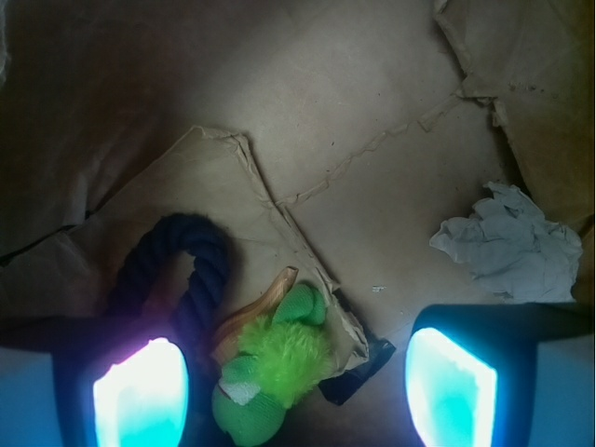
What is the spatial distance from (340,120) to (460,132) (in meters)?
0.057

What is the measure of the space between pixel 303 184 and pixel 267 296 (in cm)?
6.5

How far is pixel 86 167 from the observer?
148 millimetres

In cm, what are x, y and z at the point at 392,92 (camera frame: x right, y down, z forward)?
(5.2, -6.4, 14.2)

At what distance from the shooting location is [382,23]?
13.5cm

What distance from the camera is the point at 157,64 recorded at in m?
0.139

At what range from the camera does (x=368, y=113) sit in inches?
5.78

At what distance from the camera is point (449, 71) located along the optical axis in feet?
0.442

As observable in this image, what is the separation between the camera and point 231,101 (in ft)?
0.501

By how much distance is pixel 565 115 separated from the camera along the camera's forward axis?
0.127 meters

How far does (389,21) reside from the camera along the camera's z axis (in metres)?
0.134

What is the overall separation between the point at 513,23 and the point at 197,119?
0.155 metres

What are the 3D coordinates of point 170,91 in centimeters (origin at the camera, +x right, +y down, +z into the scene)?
(-5.5, -6.7, 14.8)

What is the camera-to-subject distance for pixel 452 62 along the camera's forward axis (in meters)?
0.133

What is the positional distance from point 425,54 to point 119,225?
0.587 feet

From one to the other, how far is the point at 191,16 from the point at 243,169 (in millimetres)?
73

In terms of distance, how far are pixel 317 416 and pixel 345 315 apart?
78mm

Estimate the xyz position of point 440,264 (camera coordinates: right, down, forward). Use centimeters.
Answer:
(8.2, 1.9, 15.8)
